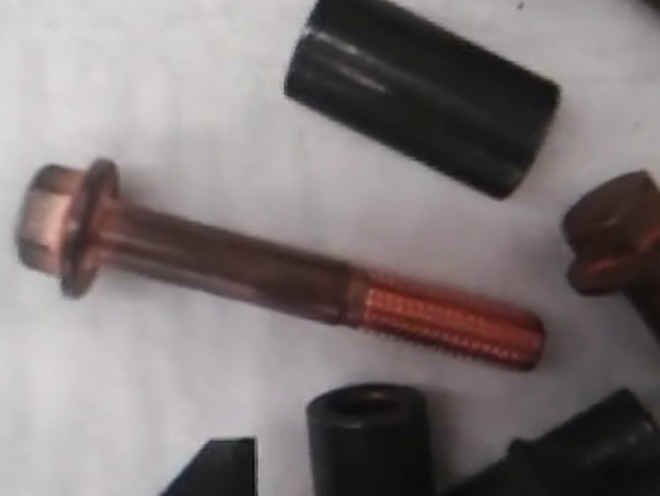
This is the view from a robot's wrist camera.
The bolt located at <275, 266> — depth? approximately 12.5 cm
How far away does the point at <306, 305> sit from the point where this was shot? approximately 12.5 cm
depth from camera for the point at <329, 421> approximately 12.5 cm
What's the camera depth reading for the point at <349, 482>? approximately 12.5 cm
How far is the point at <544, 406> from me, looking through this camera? approximately 14.2 cm
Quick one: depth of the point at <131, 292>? approximately 14.2 cm
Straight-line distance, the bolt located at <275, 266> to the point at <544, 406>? approximately 5.0 cm
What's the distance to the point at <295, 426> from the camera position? approximately 14.4 cm
